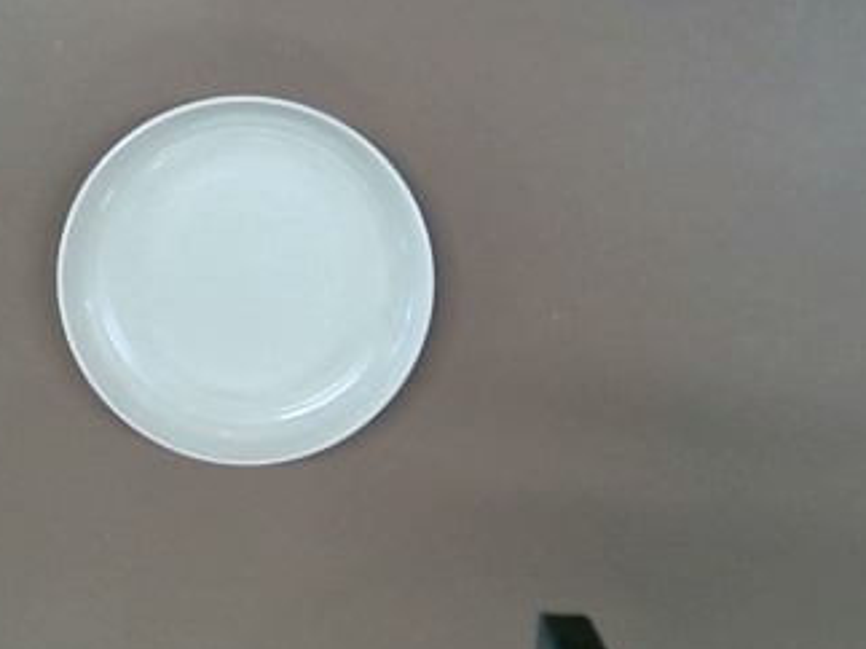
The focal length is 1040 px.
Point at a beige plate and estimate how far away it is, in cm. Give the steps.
Pixel: (242, 280)
Endpoints: (54, 281), (435, 281)
Size in pixels = 435 - 54 = 381 px
True size ~ 20.2 cm
Depth = focal length * true size / size in pixels = 1040 * 20.2 / 381 = 55.1 cm
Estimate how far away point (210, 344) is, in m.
0.575
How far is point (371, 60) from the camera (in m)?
0.553
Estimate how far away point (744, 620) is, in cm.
60.0
